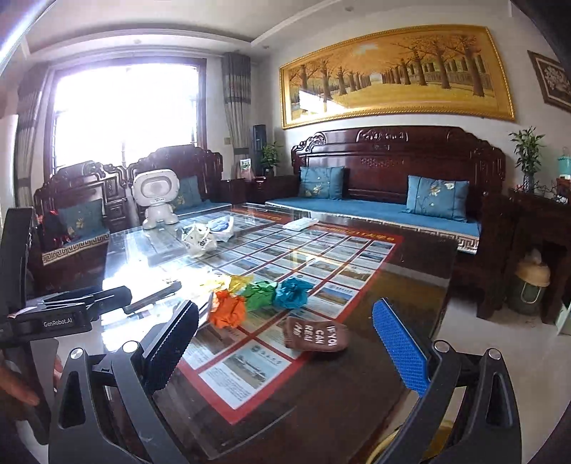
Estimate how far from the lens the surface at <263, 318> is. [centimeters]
34.3 cm.
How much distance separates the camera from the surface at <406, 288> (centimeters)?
38.7 cm.
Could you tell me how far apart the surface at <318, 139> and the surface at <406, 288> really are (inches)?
81.4 in.
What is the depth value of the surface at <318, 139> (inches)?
82.9 in.
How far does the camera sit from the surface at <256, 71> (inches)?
96.4 in.
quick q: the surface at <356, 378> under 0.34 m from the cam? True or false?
True.
